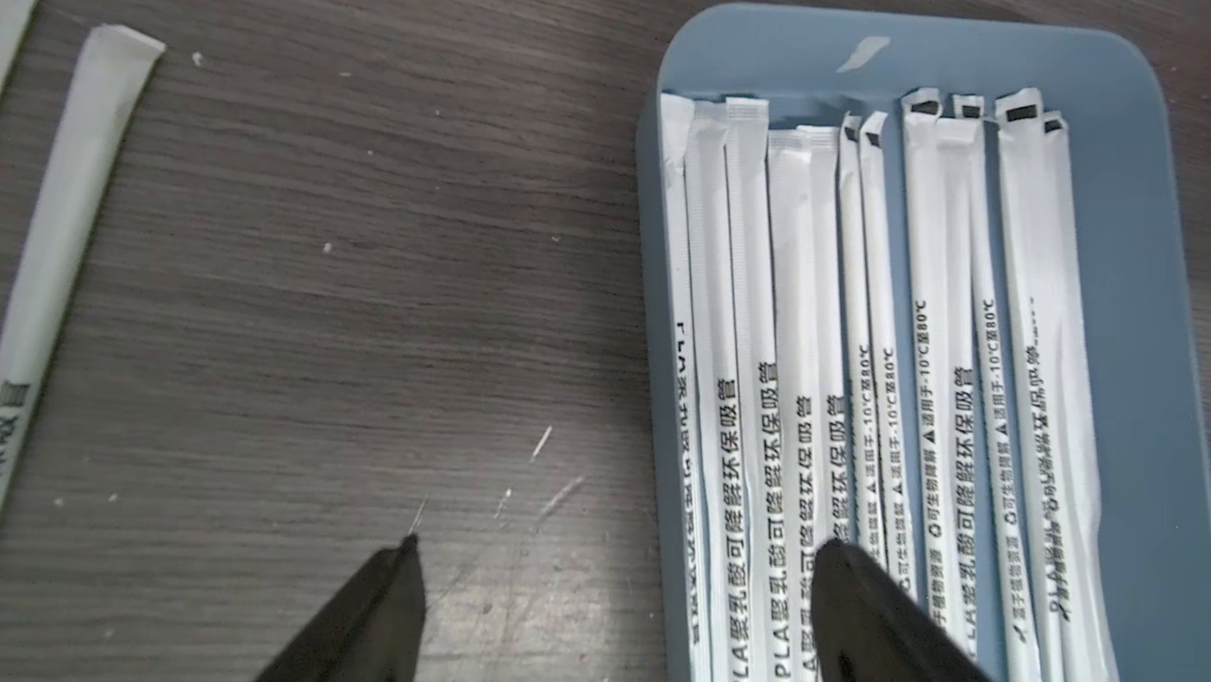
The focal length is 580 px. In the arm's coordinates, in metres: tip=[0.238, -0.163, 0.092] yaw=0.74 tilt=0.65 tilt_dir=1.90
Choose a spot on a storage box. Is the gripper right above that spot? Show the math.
Storage box: at (773, 53)
Going straight down, the gripper lands at: (523, 472)
Gap right in the picture ≈ 0.071 m
Gap up in the picture ≈ 0.119 m
Picture right, in the arm's axes = (cos(yaw), sin(yaw)) = (cos(0.74), sin(0.74)) = (0.738, 0.674)
Picture up, in the arm's axes = (-sin(yaw), cos(yaw)) = (-0.674, 0.738)
Move = gap right × picture right + gap up × picture up = 0.071 × (0.738, 0.674) + 0.119 × (-0.674, 0.738) = (-0.028, 0.136) m
Target = tip + move = (0.238, -0.163) + (-0.028, 0.136) = (0.210, -0.027) m
Distance to move = √((-0.028)² + 0.136²) = 0.139 m
Lined up (within 0.02 m)? 0.139 ≥ 0.02, so no
